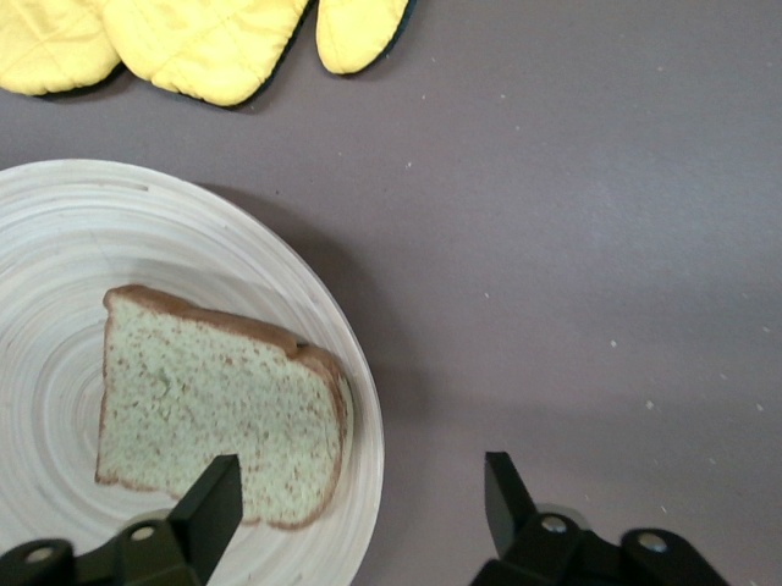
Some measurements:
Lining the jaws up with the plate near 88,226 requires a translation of fifteen centimetres to the left and nine centimetres up.
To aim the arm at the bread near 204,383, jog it nine centimetres to the left and zero centimetres up.
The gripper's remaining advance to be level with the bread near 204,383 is eight centimetres.
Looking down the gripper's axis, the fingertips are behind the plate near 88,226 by nine centimetres.
